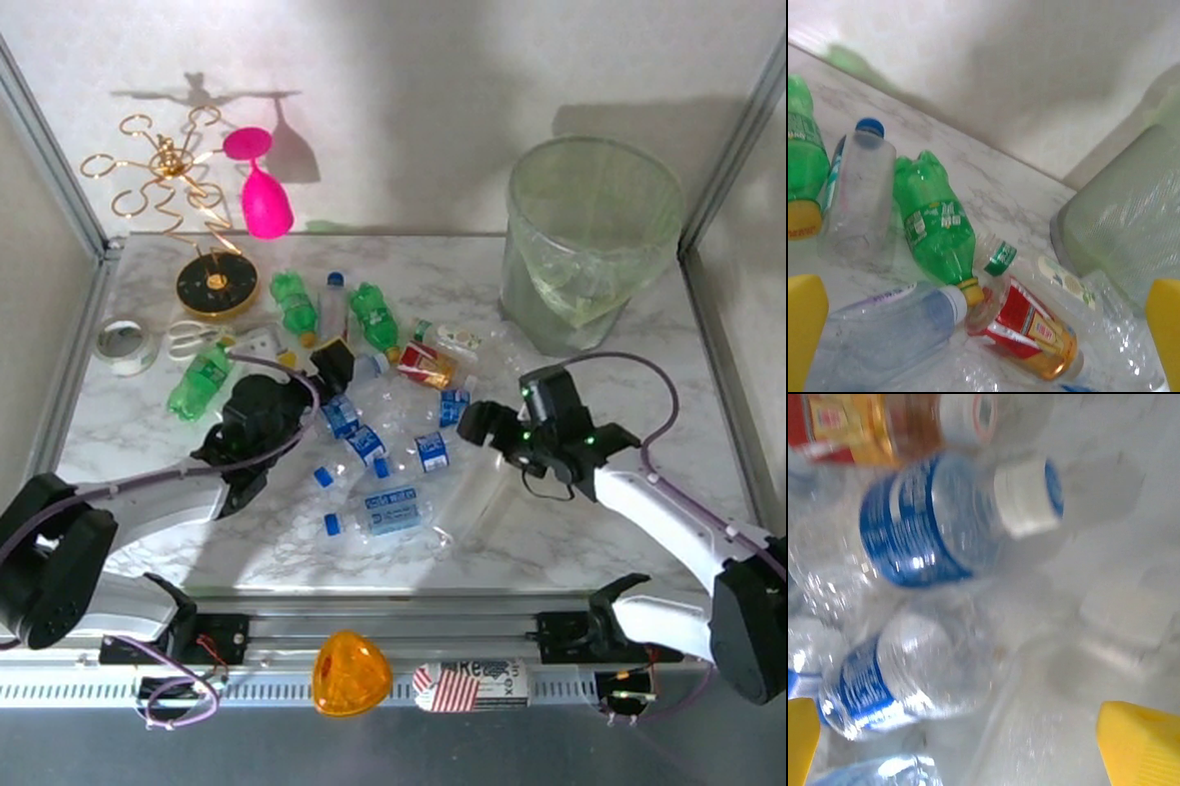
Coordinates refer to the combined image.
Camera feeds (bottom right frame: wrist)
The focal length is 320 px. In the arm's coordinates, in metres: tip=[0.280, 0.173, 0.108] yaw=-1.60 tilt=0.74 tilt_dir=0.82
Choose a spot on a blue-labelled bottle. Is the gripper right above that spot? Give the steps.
Blue-labelled bottle: at (891, 681)
Spot straight below the gripper: (1056, 665)
Offset right in the image ~ -0.059 m
Offset up in the image ~ -0.004 m
Image right, in the arm's axes = (cos(yaw), sin(yaw)) = (cos(-1.60), sin(-1.60)) = (-0.029, -1.000)
Image up, in the arm's axes = (-sin(yaw), cos(yaw)) = (1.000, -0.029)
Move = offset right * image right + offset up * image up = -0.059 * (-0.029, -1.000) + (-0.004) * (1.000, -0.029) = (-0.002, 0.059) m
New position = tip + move = (0.280, 0.173) + (-0.002, 0.059) = (0.278, 0.232) m
Length of the move = sqrt((-0.002)**2 + 0.059**2) = 0.059 m
Lined up (within 0.02 m)? 0.059 >= 0.02, so no
